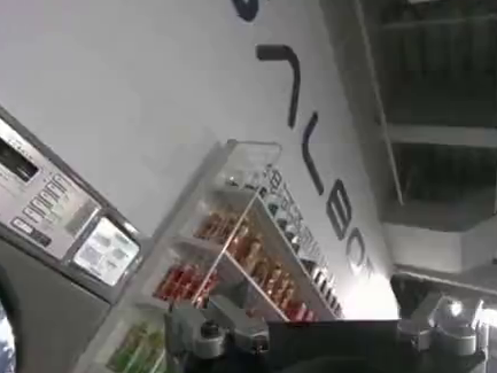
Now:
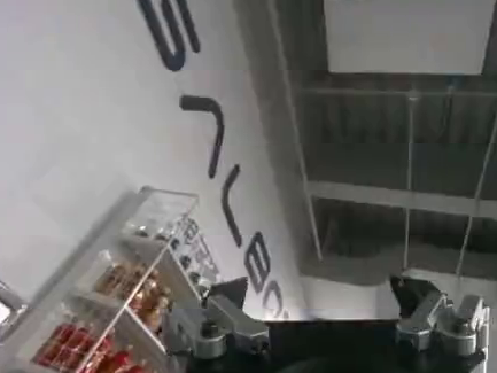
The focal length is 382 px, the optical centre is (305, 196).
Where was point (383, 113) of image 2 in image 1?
[471, 42]
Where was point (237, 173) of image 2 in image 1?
[315, 121]
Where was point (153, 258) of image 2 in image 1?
[244, 206]
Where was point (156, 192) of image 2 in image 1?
[242, 143]
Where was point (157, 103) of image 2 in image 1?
[236, 55]
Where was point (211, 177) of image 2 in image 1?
[291, 126]
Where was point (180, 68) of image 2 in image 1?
[254, 17]
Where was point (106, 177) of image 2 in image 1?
[196, 131]
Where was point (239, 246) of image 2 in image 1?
[321, 193]
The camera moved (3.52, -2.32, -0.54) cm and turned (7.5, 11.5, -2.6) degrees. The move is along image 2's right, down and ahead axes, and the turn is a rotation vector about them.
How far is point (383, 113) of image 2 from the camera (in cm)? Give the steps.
Match in image 1: (471, 42)
Lens distortion: small
Without the rotation = (471, 42) rotated by (-7.5, -11.5, 2.6) degrees = (386, 110)
Parallax in x = 386 − 383 = 3 px, too small to triangulate
Depth ≈ 392.7 cm
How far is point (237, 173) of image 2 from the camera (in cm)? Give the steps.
Match in image 1: (315, 121)
Lens distortion: small
Without the rotation = (315, 121) rotated by (-7.5, -11.5, 2.6) degrees = (240, 170)
Parallax in x = 240 − 237 = 3 px, too small to triangulate
Depth ≈ 310.8 cm
